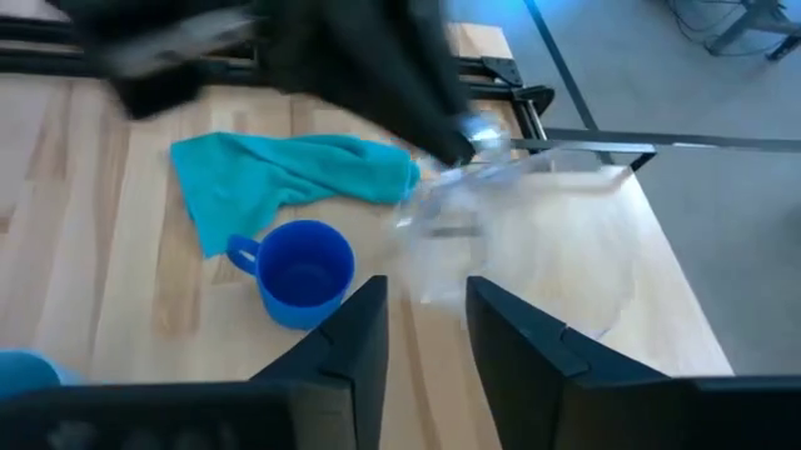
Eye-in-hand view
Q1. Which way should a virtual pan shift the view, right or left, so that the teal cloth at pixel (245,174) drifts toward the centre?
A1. left

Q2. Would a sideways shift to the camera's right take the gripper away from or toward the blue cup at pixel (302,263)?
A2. away from

